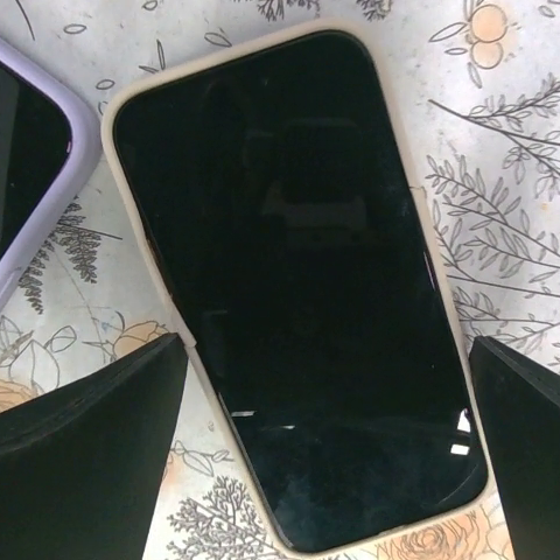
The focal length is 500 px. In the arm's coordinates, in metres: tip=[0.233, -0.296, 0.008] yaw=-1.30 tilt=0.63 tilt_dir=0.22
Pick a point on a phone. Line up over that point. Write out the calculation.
Phone: pixel (253, 140)
Going straight down, the gripper lands at: (330, 348)
Error right in the picture ≈ -0.020 m
Error up in the picture ≈ 0.059 m
Picture right, in the arm's axes = (cos(yaw), sin(yaw)) = (cos(-1.30), sin(-1.30)) = (0.267, -0.964)
Picture up, in the arm's axes = (-sin(yaw), cos(yaw)) = (0.964, 0.267)
Move = error right × picture right + error up × picture up = -0.020 × (0.267, -0.964) + 0.059 × (0.964, 0.267) = (0.052, 0.035) m
Goal = tip + move = (0.233, -0.296) + (0.052, 0.035) = (0.285, -0.261) m
Distance to move = √(0.052² + 0.035²) = 0.063 m
Lined up before moving (within 0.02 m)? 0.063 ≥ 0.02, so no
